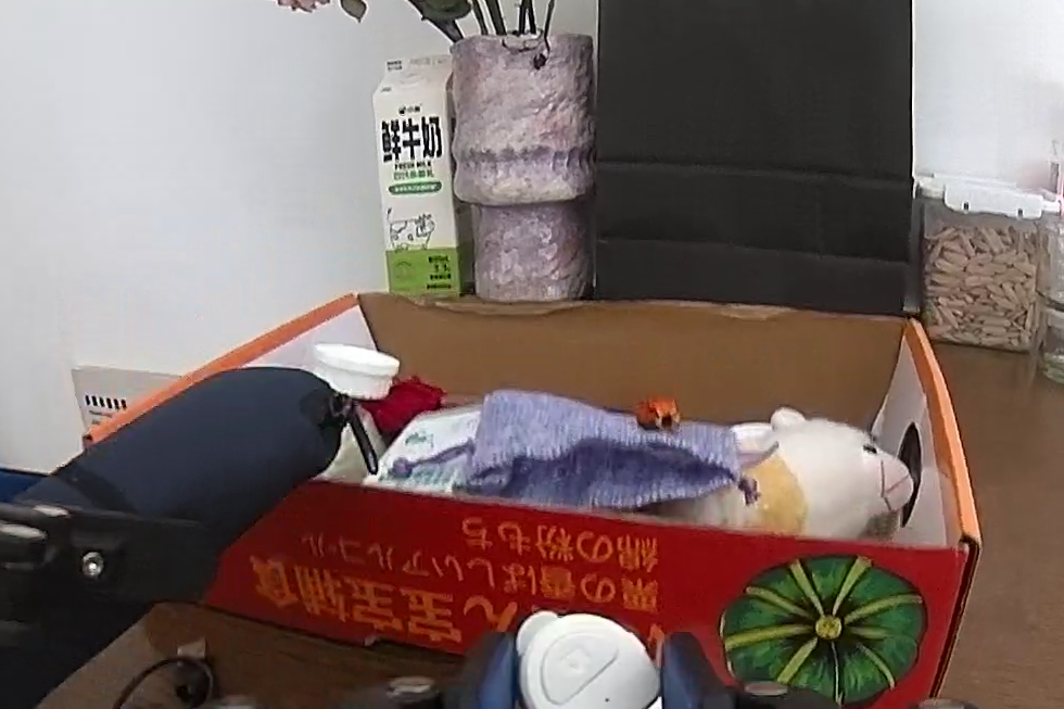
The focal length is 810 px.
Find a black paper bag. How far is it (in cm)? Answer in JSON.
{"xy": [751, 55], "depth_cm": 55.5}
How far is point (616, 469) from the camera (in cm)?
24.4
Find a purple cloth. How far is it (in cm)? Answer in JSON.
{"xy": [541, 447], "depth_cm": 24.7}
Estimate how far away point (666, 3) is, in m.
0.563
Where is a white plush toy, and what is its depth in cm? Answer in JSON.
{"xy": [818, 478], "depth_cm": 28.6}
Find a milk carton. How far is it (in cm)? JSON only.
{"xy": [426, 237], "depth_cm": 73.2}
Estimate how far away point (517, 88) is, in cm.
61.5
